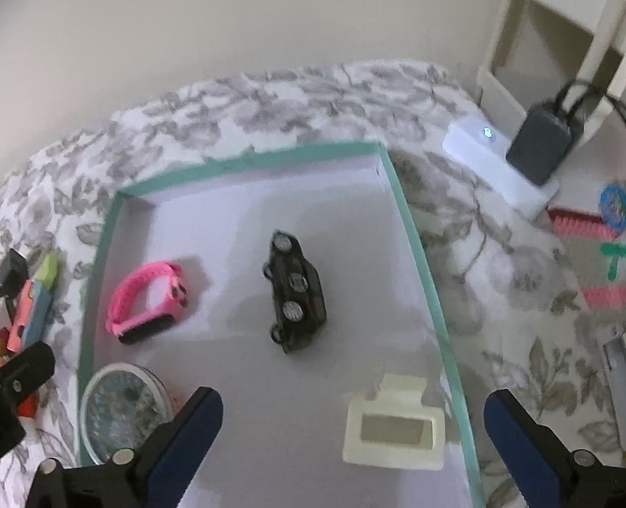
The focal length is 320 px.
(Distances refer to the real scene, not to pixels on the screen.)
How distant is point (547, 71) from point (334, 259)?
0.556m

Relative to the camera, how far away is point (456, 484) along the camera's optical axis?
0.434ft

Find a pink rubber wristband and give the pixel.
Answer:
[147, 303]

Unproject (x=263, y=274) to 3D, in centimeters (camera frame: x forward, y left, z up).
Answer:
(21.4, 3.4, -1.4)

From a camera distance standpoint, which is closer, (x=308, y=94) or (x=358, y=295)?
(x=358, y=295)

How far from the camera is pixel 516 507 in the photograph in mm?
117

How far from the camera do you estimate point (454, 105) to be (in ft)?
1.076

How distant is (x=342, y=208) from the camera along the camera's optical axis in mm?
240

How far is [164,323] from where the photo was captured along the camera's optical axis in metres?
0.190

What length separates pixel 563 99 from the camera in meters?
0.161

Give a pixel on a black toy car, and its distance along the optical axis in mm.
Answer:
(293, 292), 171 mm

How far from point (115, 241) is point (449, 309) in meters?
0.262

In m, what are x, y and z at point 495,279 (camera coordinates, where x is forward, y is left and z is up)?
(0.204, -0.133, -0.016)

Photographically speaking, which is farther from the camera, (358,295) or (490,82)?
(490,82)

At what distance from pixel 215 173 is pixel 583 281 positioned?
339 mm

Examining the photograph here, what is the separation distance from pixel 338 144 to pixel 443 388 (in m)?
0.192

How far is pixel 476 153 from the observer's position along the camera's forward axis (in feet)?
0.824

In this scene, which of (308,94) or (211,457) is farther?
(308,94)

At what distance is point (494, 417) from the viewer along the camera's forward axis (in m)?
0.083
